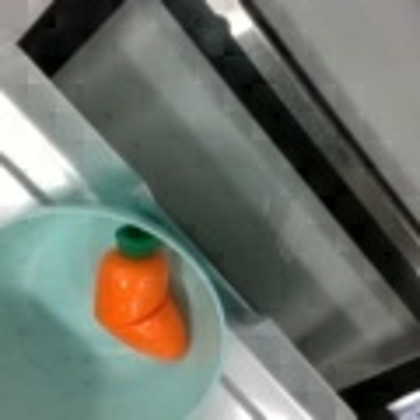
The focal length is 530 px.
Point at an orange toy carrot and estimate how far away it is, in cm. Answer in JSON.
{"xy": [134, 302], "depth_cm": 25.1}
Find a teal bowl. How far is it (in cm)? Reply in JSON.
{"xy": [57, 362], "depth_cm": 29.6}
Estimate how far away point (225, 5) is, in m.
0.25
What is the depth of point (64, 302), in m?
0.29
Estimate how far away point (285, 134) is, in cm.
27.1
